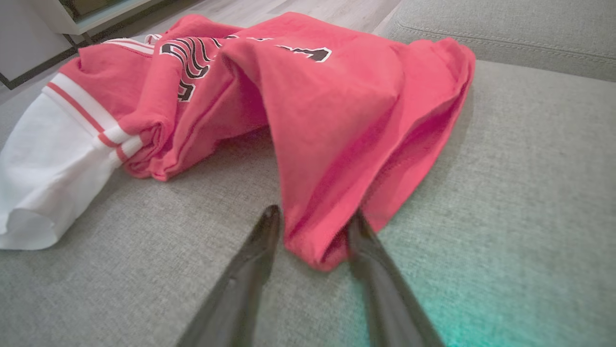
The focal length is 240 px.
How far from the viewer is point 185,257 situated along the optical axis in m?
0.10

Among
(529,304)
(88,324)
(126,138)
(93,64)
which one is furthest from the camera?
(93,64)

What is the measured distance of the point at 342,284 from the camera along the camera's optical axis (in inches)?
3.40

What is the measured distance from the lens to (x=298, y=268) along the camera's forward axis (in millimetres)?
91

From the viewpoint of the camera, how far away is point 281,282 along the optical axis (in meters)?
0.09

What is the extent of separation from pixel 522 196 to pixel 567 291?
3.8cm

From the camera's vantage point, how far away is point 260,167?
128mm

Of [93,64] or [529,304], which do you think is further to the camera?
[93,64]

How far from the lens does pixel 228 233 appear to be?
0.11 m

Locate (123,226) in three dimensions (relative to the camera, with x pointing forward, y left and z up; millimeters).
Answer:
(121, 96, -18)

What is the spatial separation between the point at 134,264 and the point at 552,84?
10.17 inches

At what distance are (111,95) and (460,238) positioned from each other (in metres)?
0.21

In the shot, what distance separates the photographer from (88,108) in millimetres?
142

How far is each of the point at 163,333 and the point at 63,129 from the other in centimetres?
13.9

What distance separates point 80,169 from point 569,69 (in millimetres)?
471

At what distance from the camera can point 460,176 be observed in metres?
0.10

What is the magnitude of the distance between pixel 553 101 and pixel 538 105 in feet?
0.04

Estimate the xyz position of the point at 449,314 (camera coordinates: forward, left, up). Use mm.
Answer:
(75, -46, -40)

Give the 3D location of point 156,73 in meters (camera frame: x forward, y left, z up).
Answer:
(0.154, 0.101, 0.079)

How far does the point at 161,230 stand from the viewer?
115 mm

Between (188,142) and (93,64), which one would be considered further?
(93,64)

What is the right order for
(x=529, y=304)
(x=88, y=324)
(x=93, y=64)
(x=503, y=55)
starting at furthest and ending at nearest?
(x=503, y=55) > (x=93, y=64) > (x=88, y=324) > (x=529, y=304)
